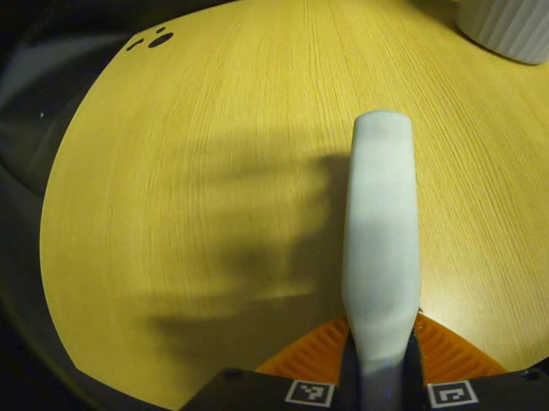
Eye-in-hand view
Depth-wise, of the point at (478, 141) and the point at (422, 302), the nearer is the point at (422, 302).
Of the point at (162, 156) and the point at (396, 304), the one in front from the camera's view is the point at (396, 304).
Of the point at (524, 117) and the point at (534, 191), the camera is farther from the point at (524, 117).
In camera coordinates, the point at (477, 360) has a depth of 6.8 cm.
